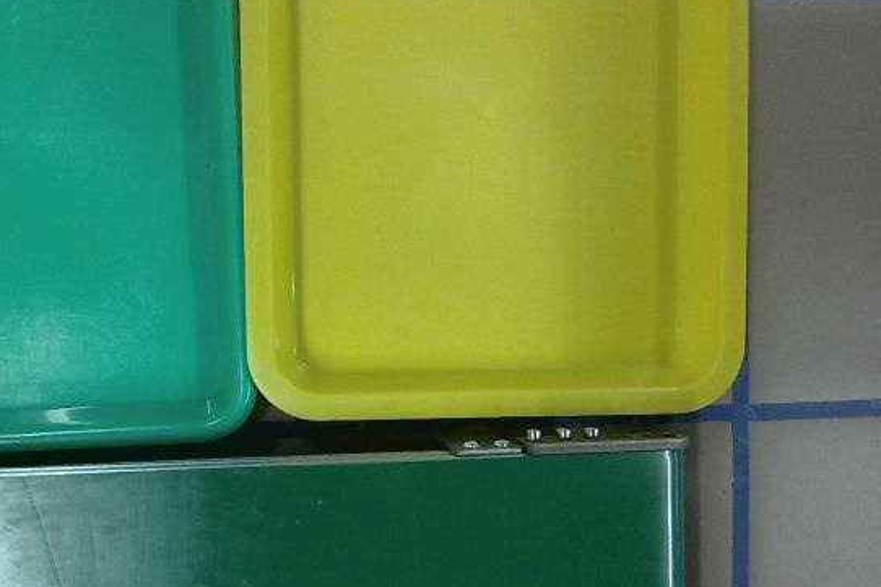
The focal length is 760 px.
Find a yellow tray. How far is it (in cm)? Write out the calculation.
Location: (491, 192)
Edge pixels: (244, 200), (746, 200)
Span in pixels = 746 - 244 = 502 px
True span ~ 26.5 cm
Depth = focal length * true span / span in pixels = 760 * 26.5 / 502 = 40.1 cm
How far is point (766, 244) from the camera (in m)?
0.43
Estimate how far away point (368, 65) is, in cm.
41.3
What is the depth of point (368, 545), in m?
0.36
